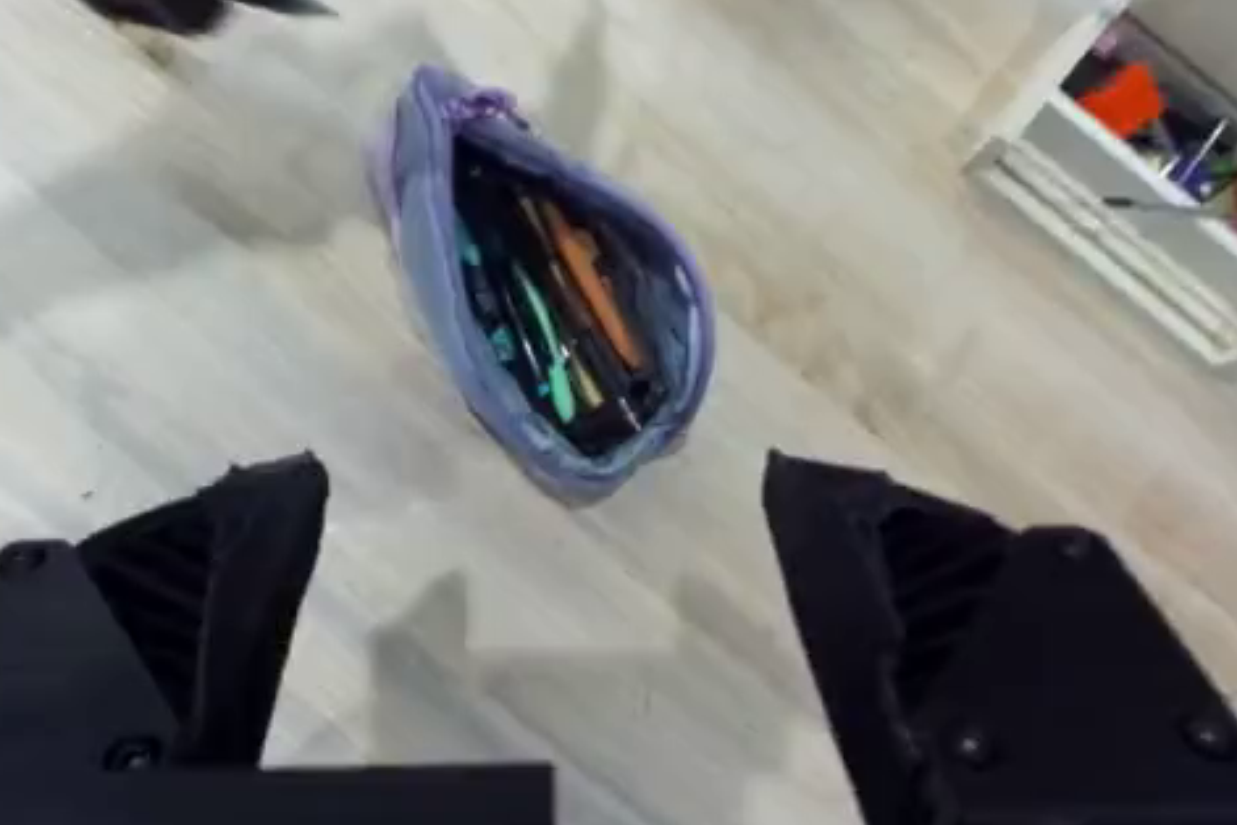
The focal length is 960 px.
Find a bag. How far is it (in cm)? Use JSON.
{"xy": [571, 329], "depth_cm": 46.5}
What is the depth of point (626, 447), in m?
0.458
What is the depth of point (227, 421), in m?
0.475
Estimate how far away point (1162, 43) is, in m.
0.512
